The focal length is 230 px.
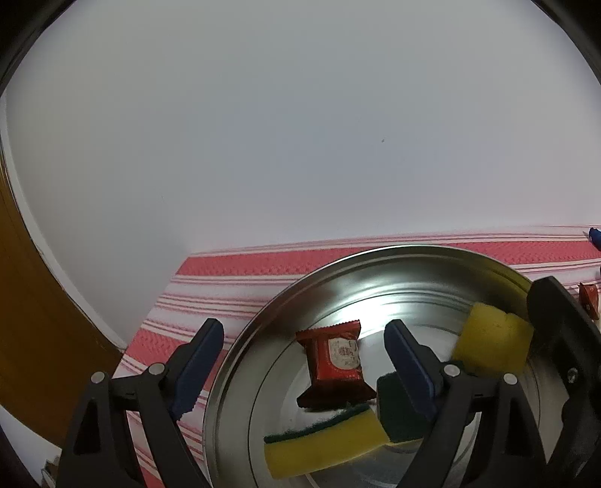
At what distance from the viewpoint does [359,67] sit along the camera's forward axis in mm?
200

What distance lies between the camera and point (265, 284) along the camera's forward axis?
31.2 centimetres

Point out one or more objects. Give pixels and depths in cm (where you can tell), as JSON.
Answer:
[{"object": "plain yellow sponge", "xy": [492, 338], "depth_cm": 13.0}, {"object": "red-and-white striped cloth", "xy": [233, 262], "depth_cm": 37.1}, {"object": "red snack packet", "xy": [335, 356]}, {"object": "round steel bowl", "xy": [262, 322]}]

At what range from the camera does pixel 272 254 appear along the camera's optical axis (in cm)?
36.4

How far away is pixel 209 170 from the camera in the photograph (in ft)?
1.072

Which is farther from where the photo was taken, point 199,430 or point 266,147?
point 266,147

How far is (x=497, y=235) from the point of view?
27.4 centimetres

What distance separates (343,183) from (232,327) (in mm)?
236

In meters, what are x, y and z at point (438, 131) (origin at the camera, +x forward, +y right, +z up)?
(0.226, 0.176, 0.159)

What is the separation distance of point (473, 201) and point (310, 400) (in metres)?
0.336

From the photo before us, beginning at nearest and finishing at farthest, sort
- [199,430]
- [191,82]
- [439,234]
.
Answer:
[199,430], [191,82], [439,234]

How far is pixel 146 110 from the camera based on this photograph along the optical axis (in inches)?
10.52

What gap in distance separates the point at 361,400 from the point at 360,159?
0.894 ft

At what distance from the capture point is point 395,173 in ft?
0.911

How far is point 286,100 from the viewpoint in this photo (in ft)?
0.804

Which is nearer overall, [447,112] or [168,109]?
[447,112]

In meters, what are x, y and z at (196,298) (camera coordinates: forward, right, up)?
(0.323, -0.160, -0.065)

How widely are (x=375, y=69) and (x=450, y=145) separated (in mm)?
137
